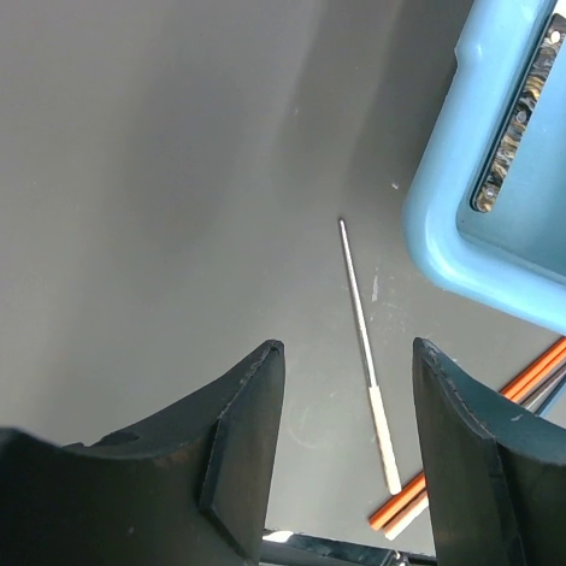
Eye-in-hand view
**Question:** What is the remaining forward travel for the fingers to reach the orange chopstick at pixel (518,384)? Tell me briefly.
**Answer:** About 0.08m, forward only.

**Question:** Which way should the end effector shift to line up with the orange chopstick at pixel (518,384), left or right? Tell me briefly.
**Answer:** Right, I think.

